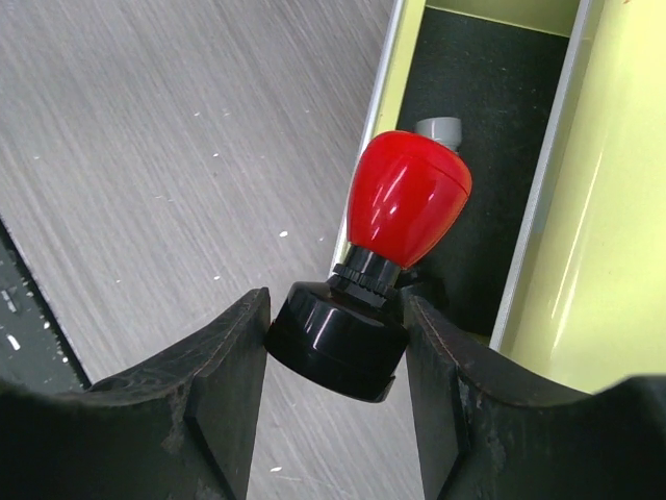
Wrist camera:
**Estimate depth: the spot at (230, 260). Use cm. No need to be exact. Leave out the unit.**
35

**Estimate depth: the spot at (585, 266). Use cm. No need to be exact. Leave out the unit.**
17

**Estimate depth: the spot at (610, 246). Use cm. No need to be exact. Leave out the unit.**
16

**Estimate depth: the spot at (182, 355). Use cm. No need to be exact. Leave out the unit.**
9

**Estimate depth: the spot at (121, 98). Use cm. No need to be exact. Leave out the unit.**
35

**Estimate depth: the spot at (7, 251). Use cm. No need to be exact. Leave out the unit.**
36

